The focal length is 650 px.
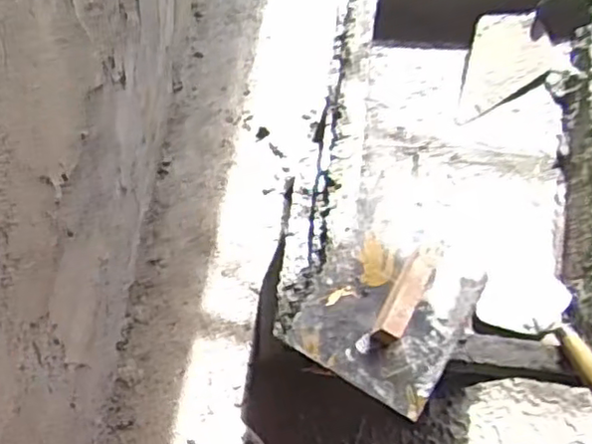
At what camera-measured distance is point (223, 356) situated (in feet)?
4.927

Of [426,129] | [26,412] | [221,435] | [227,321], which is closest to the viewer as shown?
[26,412]

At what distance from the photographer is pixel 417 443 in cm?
150.1

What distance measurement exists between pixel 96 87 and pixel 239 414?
869 millimetres

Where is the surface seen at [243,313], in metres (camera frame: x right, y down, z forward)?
(-0.130, 0.221, 1.543)

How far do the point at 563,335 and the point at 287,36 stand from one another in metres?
1.096

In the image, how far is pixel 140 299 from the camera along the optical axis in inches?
58.99

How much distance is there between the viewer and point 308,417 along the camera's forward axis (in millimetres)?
1475

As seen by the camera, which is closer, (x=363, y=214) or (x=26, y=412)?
(x=26, y=412)

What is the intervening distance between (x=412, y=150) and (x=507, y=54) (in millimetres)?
236

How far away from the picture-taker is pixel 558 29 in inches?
49.72

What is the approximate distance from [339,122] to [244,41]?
2.448 feet

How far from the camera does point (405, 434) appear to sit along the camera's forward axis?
1505mm

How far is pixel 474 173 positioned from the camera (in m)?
1.246

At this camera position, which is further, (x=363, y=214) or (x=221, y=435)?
(x=221, y=435)

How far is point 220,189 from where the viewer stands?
1.647m

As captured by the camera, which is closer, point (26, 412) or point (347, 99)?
point (26, 412)

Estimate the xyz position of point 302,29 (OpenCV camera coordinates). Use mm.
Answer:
(3, -495, 1818)

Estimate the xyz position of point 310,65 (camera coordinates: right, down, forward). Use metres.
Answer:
(0.025, -0.401, 1.806)

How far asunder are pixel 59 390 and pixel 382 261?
536mm

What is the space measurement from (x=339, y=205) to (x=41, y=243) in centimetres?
51.6

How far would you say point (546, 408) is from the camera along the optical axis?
5.180 ft

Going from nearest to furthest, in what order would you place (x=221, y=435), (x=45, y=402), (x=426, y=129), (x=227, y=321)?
(x=45, y=402) → (x=426, y=129) → (x=221, y=435) → (x=227, y=321)
